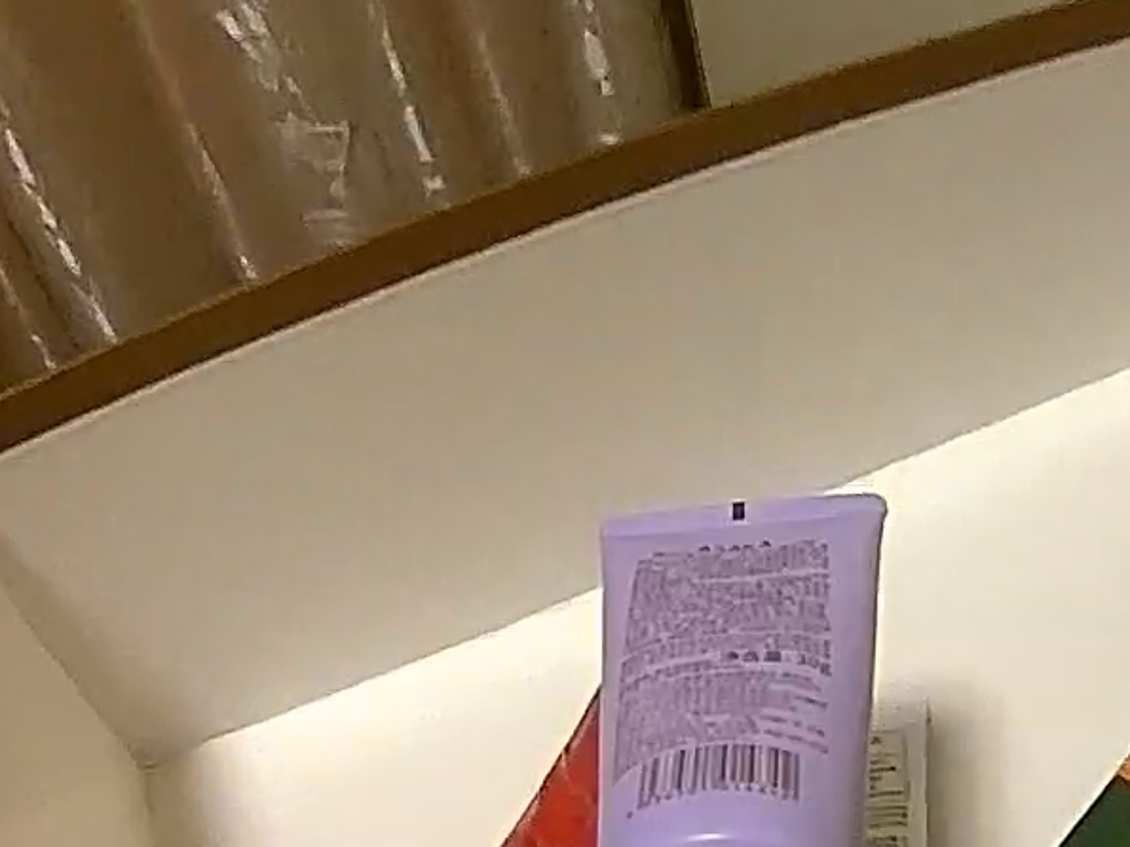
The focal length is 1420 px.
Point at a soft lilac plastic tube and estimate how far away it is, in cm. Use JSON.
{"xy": [737, 610], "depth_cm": 17.9}
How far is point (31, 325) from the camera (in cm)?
119.6
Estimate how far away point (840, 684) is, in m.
0.17
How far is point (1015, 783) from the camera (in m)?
0.30
